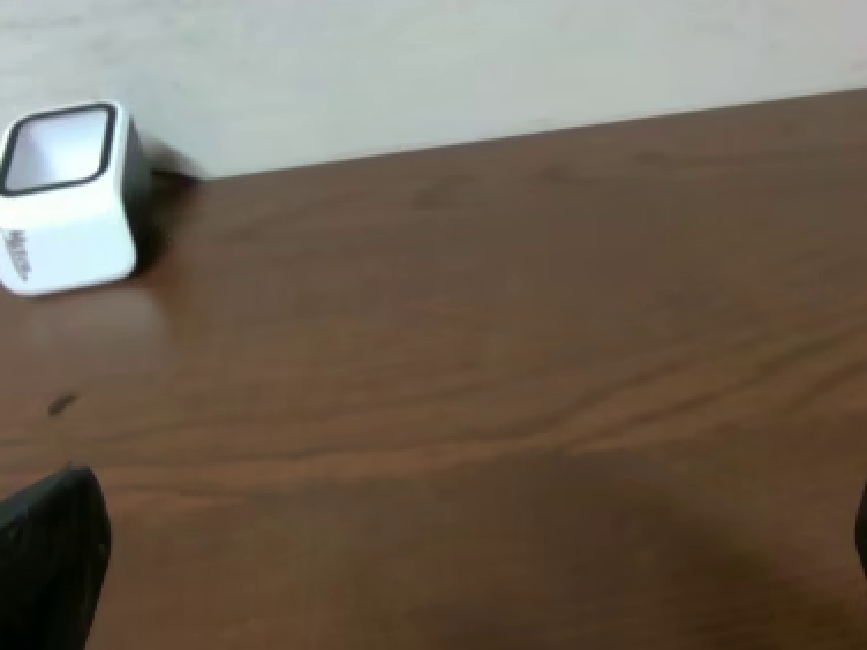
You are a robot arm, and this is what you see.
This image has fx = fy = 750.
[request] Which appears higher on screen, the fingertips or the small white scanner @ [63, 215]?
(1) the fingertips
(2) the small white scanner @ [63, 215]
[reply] 2
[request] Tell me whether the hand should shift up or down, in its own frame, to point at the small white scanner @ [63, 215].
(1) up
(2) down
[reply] 2
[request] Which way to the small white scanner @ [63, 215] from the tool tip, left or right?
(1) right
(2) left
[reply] 2
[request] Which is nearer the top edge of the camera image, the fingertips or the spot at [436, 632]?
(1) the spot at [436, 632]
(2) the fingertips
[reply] 2
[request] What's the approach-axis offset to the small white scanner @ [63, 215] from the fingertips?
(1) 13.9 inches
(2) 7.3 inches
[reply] 1
